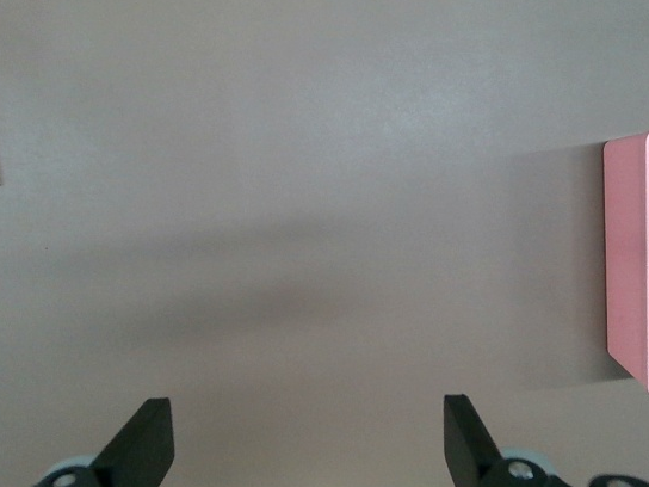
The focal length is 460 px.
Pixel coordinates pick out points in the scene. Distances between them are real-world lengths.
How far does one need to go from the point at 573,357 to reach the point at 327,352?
348mm

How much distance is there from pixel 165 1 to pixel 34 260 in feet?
1.27

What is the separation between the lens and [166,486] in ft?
2.28

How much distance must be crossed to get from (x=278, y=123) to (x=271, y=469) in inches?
19.52

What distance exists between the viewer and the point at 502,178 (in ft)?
1.97

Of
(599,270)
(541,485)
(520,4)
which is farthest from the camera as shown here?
(599,270)

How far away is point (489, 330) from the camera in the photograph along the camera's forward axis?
63.7 cm

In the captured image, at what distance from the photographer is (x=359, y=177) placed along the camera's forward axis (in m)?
0.61

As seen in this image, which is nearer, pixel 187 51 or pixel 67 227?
pixel 187 51

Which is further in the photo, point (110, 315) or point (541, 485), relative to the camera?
point (110, 315)

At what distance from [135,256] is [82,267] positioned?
75 mm

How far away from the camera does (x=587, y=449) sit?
66.4cm

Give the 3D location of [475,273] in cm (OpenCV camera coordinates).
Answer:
(20.6, 4.1, 62.4)

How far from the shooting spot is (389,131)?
595mm

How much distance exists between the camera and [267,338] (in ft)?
2.13

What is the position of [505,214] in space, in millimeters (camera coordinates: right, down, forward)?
(242, -39, 609)

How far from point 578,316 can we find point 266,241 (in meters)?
0.44

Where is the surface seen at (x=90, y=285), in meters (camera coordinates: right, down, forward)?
(-0.322, 0.058, 0.644)

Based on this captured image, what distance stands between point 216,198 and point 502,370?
464mm

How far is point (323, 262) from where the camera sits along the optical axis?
0.63 metres

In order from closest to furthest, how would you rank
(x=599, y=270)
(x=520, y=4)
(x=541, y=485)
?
(x=541, y=485) < (x=520, y=4) < (x=599, y=270)

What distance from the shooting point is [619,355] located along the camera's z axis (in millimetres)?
598

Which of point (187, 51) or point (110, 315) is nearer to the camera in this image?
point (187, 51)
